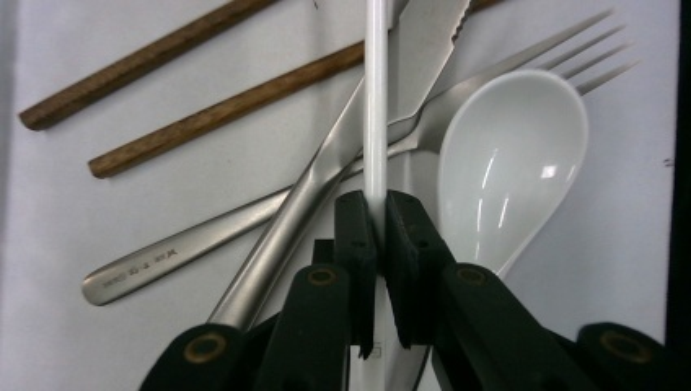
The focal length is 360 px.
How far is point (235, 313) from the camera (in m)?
0.123
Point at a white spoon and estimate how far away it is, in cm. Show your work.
Position in the image: (509, 163)
Edges: (445, 137), (564, 196)
Size in the image = √((564 - 445)² + (196 - 137)²) = 133 px
Physical size ≈ 4.1 cm
Depth = focal length · physical size / size in the image = 360 · 4.1 / 133 = 11.1 cm
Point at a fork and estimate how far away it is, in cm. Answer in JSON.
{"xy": [245, 220], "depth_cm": 12.5}
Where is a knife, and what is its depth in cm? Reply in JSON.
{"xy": [326, 175], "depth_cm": 11.4}
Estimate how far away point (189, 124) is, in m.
0.124
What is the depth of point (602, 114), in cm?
12.4
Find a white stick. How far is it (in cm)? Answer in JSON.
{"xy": [377, 98], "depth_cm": 9.2}
